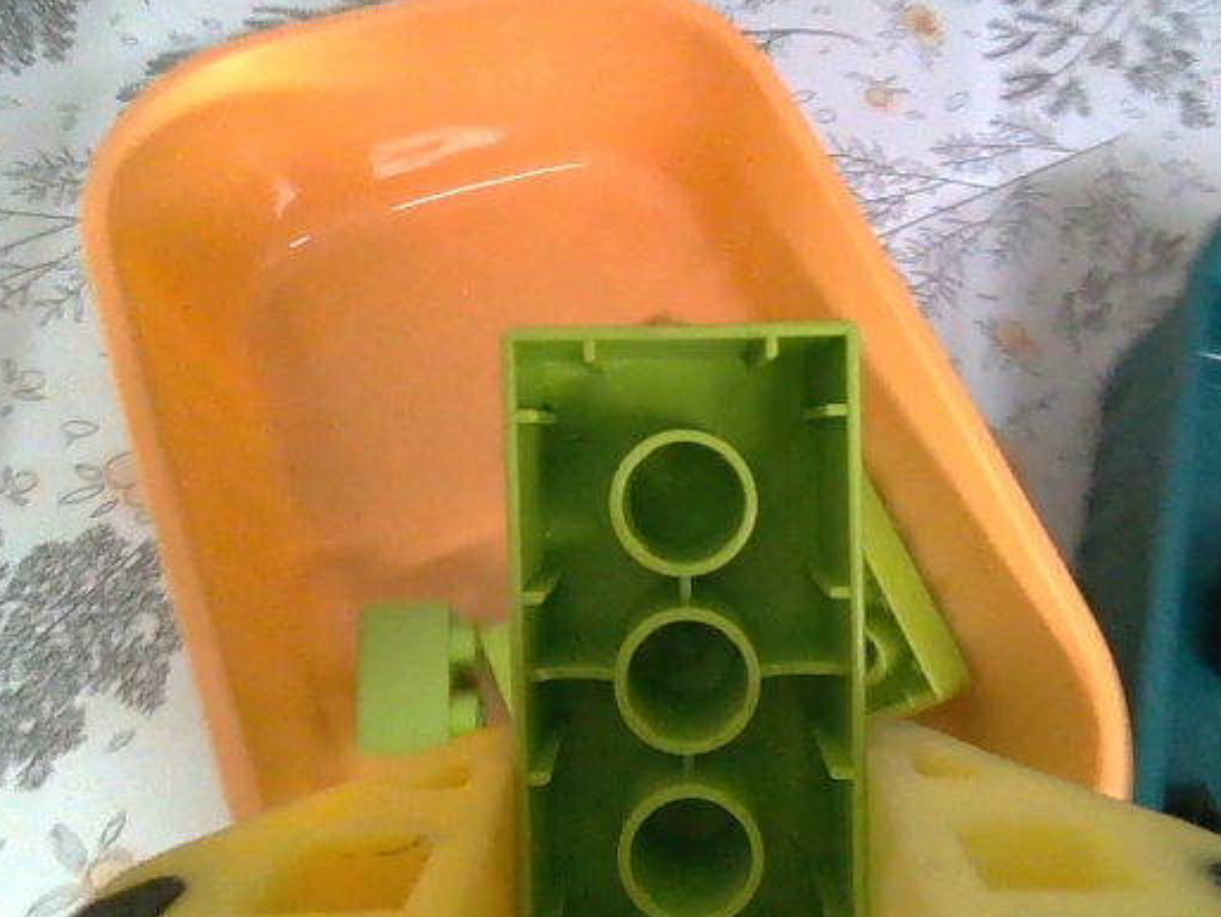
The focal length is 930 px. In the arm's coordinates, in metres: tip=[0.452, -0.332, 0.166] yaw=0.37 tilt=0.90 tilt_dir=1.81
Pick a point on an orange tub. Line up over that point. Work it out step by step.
Orange tub: at (348, 195)
Spot straight below the gripper: (693, 772)
Error right in the image ≈ -0.075 m
Error up in the image ≈ 0.162 m
Image right, in the arm's axes = (cos(yaw), sin(yaw)) = (cos(0.37), sin(0.37)) = (0.932, 0.362)
Image up, in the arm's axes = (-sin(yaw), cos(yaw)) = (-0.362, 0.932)
Move = error right × image right + error up × image up = -0.075 × (0.932, 0.362) + 0.162 × (-0.362, 0.932) = (-0.129, 0.124) m
Target = tip + move = (0.452, -0.332) + (-0.129, 0.124) = (0.323, -0.208) m
Length of the move = √((-0.129)² + 0.124²) = 0.179 m
Already lined up (within 0.02 m)? 0.179 ≥ 0.02, so no
